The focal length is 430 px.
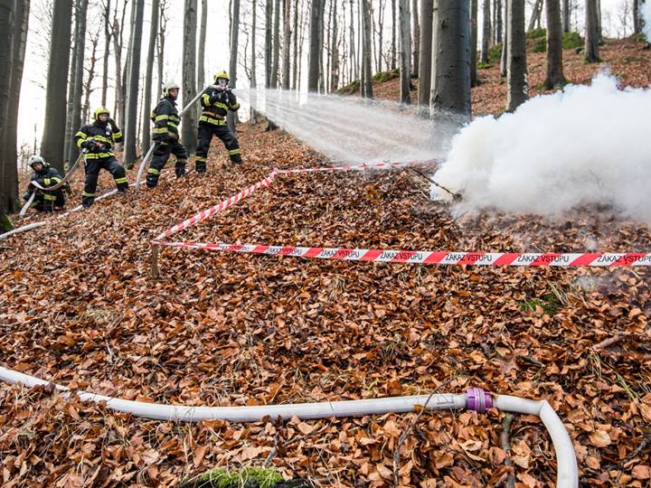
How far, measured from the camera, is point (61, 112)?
13.7m

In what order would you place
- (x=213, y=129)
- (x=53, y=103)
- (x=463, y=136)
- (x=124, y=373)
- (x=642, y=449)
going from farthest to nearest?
(x=53, y=103) → (x=213, y=129) → (x=463, y=136) → (x=124, y=373) → (x=642, y=449)

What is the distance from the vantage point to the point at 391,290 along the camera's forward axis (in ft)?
16.6

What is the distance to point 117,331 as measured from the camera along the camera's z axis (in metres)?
5.01

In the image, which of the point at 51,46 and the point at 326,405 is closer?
the point at 326,405

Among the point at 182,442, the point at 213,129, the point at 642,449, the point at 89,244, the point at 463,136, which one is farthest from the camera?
the point at 213,129

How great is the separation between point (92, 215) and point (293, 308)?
20.4ft

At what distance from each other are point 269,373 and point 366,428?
3.96 feet

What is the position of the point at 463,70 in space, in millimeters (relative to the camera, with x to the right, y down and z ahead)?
(2221, -2782, 6788)

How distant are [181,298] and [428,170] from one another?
14.7 feet

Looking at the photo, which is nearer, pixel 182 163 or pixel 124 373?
pixel 124 373

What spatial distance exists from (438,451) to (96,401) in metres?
2.92

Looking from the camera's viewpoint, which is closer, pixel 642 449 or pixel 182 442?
pixel 642 449

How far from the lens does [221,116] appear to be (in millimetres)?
10175

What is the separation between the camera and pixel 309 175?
848 cm

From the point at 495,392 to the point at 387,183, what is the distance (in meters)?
4.49

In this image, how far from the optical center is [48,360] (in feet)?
15.3

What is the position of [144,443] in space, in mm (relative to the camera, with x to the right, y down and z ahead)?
(-1421, 1570, 3465)

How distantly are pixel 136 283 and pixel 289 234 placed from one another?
2242 mm

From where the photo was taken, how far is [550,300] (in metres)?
4.30

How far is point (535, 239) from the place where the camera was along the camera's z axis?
5168 millimetres

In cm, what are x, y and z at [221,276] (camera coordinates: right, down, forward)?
(-139, 43, 590)

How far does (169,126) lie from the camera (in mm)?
10201
